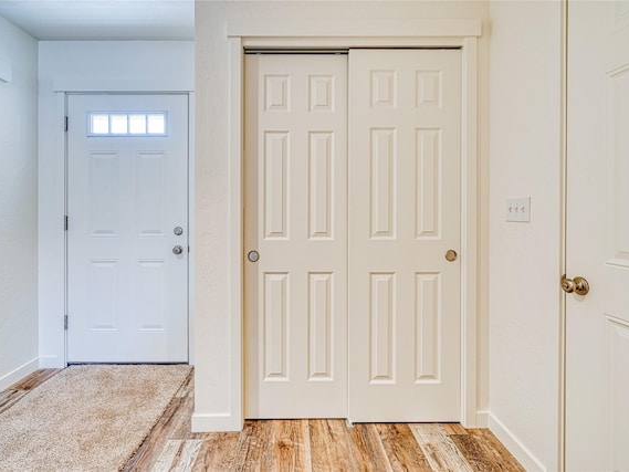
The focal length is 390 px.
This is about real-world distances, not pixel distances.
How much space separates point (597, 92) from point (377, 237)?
1.07m

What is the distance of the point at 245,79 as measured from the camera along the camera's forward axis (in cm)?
200

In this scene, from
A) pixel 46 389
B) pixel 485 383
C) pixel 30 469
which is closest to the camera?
pixel 30 469

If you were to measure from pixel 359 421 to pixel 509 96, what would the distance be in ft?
5.83

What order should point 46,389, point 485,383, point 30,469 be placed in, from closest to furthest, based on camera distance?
1. point 30,469
2. point 485,383
3. point 46,389

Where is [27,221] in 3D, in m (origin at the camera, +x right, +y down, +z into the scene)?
(-2.02, -0.10, 2.72)

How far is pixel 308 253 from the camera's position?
2.04m

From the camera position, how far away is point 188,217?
2854 mm

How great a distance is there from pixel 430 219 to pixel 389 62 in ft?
2.75

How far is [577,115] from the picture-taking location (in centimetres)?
144

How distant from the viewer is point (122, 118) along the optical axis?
284 centimetres

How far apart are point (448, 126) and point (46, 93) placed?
280 centimetres

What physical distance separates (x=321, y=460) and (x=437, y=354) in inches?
30.8

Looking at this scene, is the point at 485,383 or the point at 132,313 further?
the point at 132,313

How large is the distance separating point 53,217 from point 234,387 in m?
1.96

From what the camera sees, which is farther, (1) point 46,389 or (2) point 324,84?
(1) point 46,389

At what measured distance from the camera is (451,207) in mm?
2017

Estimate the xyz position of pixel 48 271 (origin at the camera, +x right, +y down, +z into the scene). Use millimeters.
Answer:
(-1962, 260, 2851)

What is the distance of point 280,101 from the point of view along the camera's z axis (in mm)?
2011

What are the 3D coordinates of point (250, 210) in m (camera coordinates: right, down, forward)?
(-0.33, -0.13, 2.02)

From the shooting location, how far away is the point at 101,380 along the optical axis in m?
2.58

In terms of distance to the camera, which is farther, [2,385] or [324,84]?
[2,385]

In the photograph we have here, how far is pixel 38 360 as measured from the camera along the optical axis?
2.83 meters
